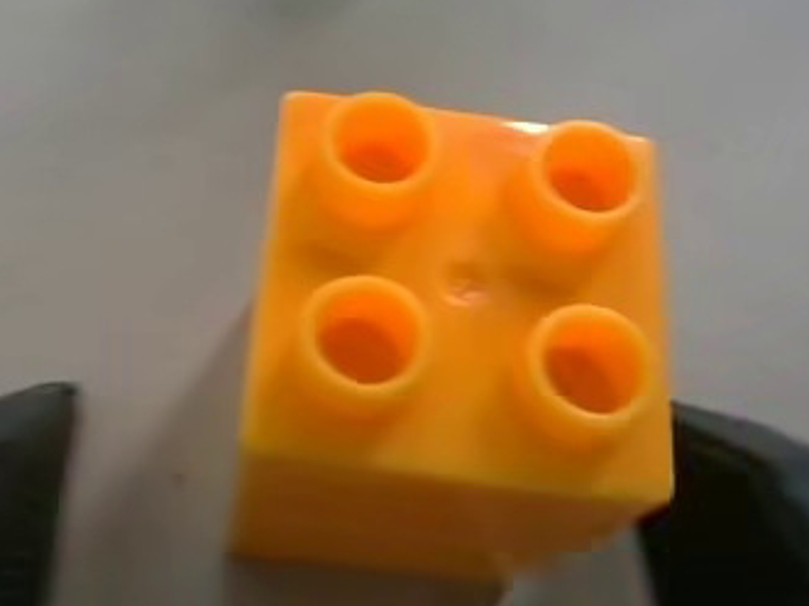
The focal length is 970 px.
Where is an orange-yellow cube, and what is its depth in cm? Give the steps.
Pixel: (455, 411)
Endpoints: (256, 318), (665, 358)
Size in pixels = √((665 - 256)² + (358 - 318)²) = 411 px
Physical size ≈ 3.1 cm
Distance from the camera = focal length × physical size / size in pixels = 970 × 3.1 / 411 = 7.3 cm
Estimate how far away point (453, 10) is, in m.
0.13
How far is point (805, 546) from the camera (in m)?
0.07
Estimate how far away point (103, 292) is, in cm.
11.3
